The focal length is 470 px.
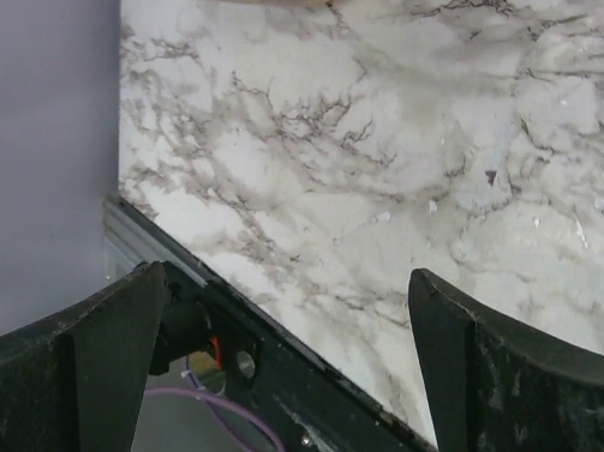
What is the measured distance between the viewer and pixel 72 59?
615mm

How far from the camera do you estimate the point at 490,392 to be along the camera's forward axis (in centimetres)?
8.3

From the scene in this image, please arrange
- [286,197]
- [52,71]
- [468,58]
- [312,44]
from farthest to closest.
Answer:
[52,71] > [286,197] > [312,44] > [468,58]

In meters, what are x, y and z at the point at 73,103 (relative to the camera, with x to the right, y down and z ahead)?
(-0.313, -0.168, 0.639)

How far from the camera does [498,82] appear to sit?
0.897ft

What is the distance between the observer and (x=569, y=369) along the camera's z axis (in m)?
0.068

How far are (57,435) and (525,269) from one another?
267 millimetres

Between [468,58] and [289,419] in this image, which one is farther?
[289,419]

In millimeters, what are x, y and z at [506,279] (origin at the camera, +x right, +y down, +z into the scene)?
(127, 34, 293)

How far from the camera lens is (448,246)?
31.8 cm

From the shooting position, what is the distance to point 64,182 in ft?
2.211

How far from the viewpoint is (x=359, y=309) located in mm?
387

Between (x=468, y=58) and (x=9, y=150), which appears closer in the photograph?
(x=468, y=58)

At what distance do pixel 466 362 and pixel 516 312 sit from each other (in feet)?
0.731

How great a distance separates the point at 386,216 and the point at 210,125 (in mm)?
232

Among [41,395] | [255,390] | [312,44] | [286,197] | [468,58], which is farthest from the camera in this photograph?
[255,390]

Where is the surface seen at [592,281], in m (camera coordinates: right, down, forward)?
(0.160, 0.030, 0.257)

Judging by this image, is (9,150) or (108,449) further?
(9,150)

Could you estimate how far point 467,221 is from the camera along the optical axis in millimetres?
304

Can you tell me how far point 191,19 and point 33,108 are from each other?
275mm

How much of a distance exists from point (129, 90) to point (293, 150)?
0.316 meters

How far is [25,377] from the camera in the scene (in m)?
0.078

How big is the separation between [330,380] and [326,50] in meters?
0.286
